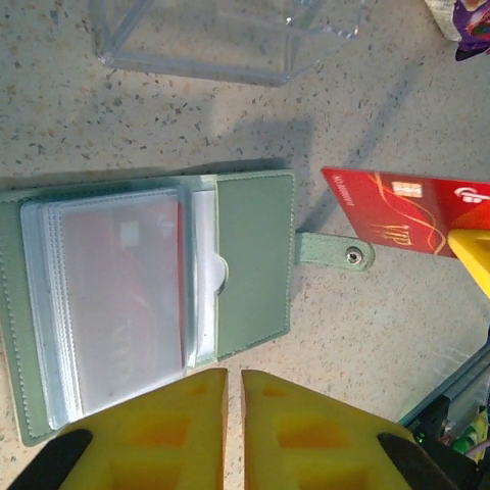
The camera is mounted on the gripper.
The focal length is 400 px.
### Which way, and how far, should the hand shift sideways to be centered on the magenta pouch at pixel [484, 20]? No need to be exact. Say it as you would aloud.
one hundred seventy millimetres to the right

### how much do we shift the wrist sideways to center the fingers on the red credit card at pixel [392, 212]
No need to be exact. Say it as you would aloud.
sixty-one millimetres to the right

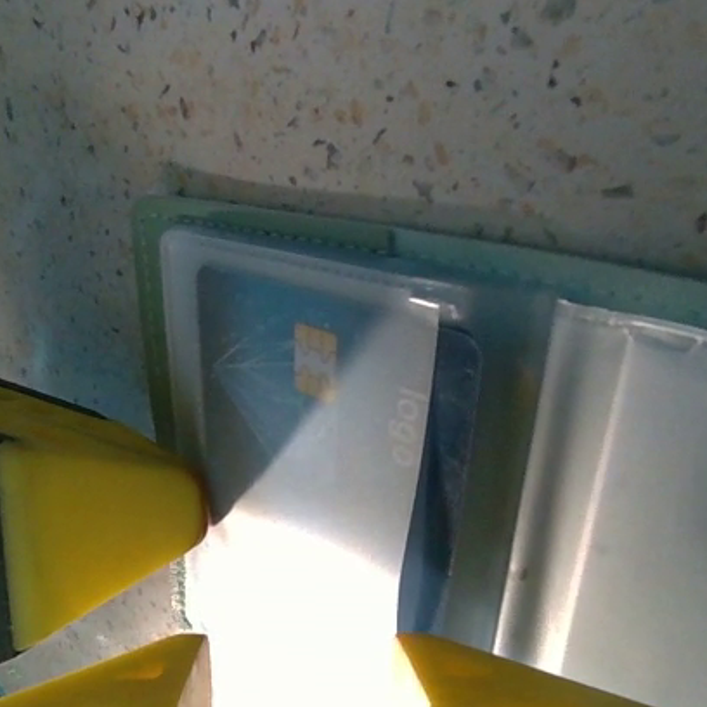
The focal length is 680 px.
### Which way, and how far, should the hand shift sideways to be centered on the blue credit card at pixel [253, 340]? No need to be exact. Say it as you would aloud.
seven millimetres to the left

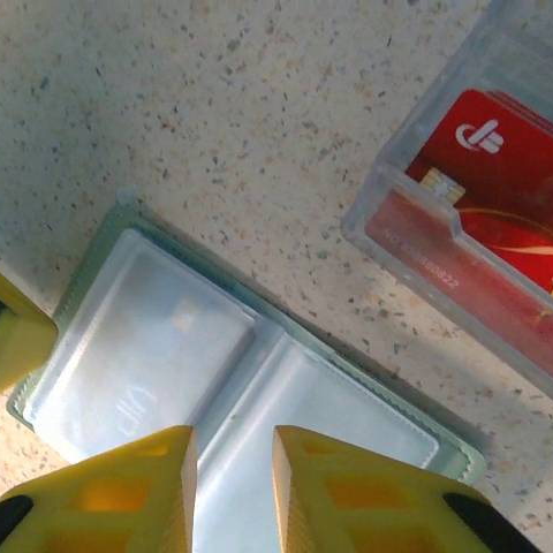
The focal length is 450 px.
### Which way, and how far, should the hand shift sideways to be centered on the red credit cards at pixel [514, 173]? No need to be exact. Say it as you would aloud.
sixty-eight millimetres to the right

